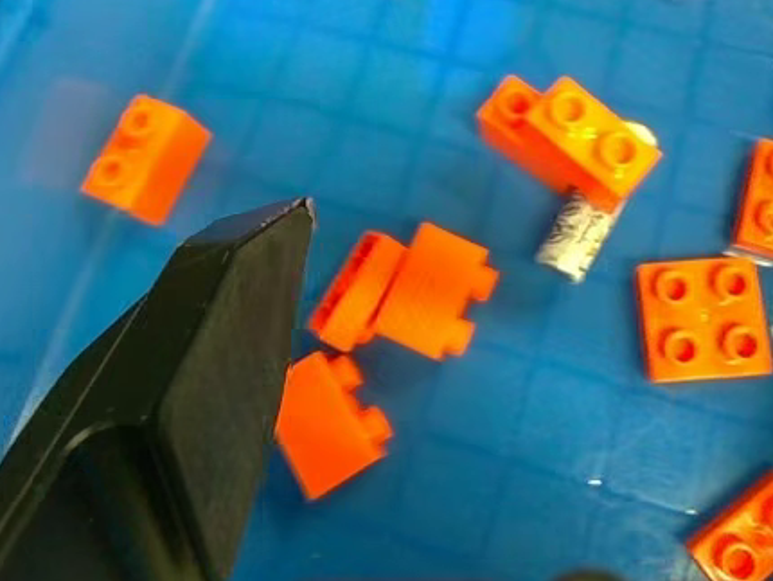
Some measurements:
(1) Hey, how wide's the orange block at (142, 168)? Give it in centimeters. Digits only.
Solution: 2.3
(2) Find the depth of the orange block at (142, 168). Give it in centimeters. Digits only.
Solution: 18.8
